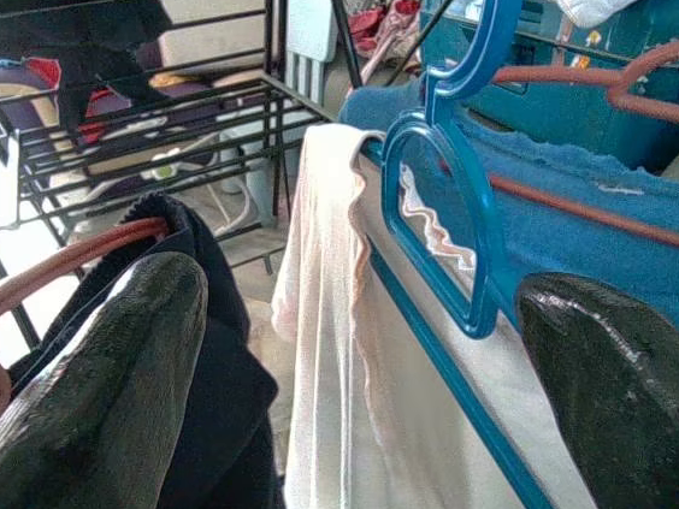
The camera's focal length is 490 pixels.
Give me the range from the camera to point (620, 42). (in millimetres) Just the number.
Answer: 708
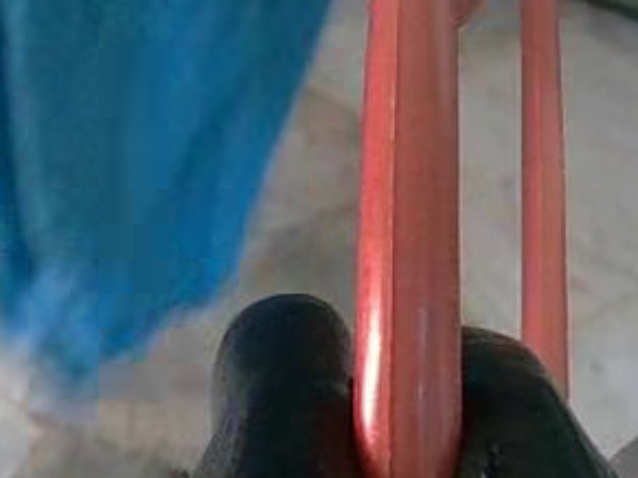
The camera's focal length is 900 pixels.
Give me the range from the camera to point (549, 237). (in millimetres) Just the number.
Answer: 166
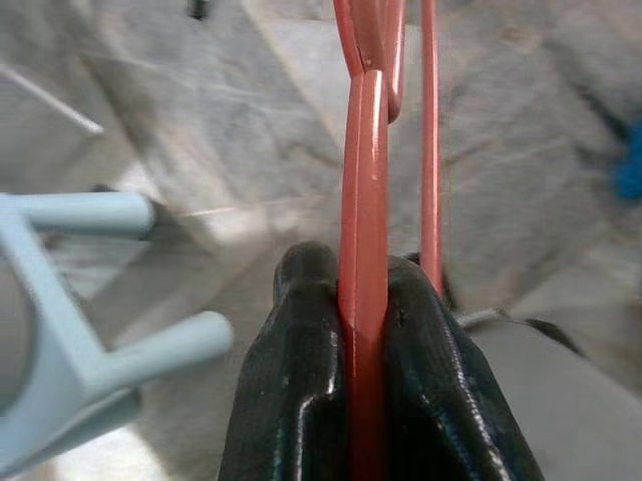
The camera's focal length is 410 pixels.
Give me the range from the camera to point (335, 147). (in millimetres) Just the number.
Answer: 662
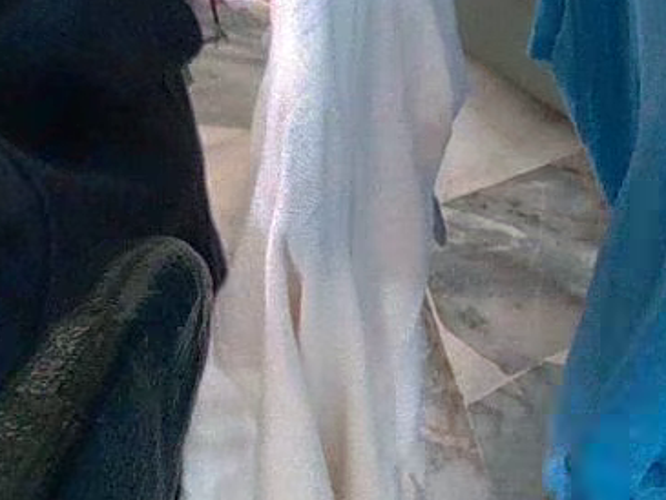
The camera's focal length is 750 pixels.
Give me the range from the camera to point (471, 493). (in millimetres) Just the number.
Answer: 787
